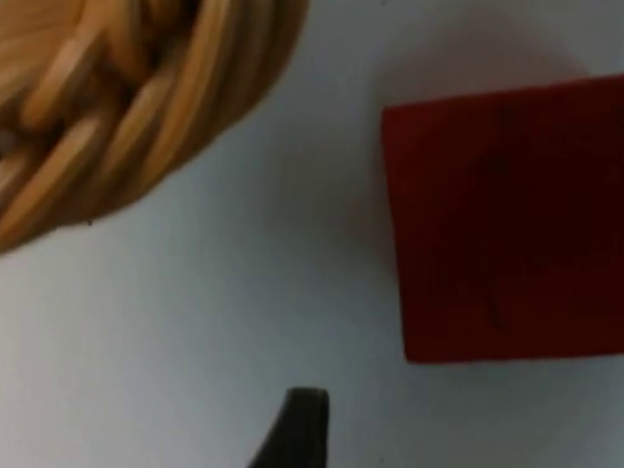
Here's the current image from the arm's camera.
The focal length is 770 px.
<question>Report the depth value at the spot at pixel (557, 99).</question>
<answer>5.5 in</answer>
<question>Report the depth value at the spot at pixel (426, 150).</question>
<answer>5.7 in</answer>
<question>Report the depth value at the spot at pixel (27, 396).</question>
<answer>9.0 in</answer>
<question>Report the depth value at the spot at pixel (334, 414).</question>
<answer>8.3 in</answer>
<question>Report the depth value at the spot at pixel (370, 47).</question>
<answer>7.7 in</answer>
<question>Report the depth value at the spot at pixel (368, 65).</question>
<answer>7.7 in</answer>
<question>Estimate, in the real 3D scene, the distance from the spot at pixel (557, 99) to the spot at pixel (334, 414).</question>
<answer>4.3 in</answer>
